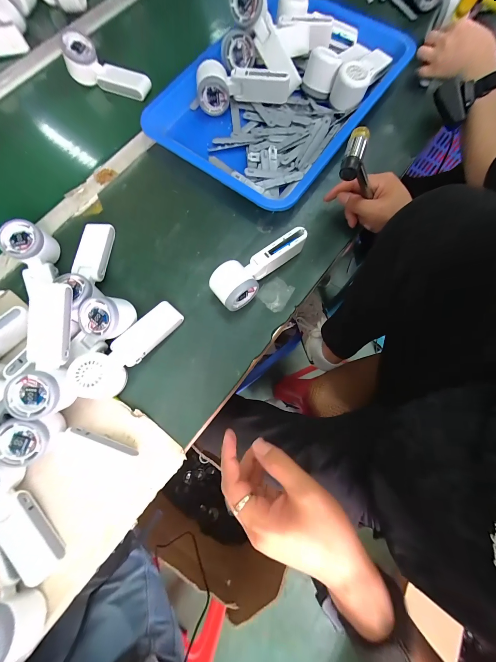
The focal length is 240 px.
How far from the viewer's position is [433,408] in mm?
341

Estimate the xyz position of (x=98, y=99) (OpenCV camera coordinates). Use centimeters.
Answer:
(-33.5, -51.7, 54.3)

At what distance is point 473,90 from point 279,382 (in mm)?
946

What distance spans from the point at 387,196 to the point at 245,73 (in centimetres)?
34.2

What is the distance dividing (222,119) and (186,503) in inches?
42.79

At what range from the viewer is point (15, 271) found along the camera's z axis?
0.405 metres

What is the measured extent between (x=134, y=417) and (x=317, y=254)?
377 millimetres

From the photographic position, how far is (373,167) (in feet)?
1.508

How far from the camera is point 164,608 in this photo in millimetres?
480

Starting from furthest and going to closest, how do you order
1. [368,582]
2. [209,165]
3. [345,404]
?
[345,404] → [209,165] → [368,582]

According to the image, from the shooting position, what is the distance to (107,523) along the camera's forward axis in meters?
0.320

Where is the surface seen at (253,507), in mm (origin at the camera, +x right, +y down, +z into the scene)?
(5, 151, 208)

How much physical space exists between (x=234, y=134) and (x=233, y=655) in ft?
5.358

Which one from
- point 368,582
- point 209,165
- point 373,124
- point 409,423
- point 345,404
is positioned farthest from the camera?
point 345,404

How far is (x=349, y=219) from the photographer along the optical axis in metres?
0.394

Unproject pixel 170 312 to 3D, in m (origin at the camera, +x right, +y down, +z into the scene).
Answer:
(-0.118, -0.029, 0.370)

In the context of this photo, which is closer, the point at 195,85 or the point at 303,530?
the point at 303,530

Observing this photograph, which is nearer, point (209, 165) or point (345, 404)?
point (209, 165)

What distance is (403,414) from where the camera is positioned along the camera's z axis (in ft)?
1.184

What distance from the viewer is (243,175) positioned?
408 millimetres

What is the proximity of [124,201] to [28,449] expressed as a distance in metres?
0.409

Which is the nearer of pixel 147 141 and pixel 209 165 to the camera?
pixel 209 165

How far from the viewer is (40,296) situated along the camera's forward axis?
0.316 m
